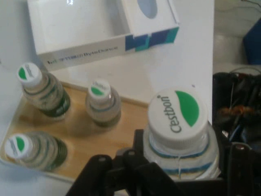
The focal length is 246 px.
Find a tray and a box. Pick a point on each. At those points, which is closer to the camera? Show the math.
Tray: pixel (126, 122), depth ≈ 53.2 cm
Box: pixel (101, 29), depth ≈ 59.9 cm
Compare the depths: 53.2 < 59.9
Closer to the camera: tray
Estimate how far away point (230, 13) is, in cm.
132.5
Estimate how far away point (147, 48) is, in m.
0.59
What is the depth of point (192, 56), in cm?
59.3
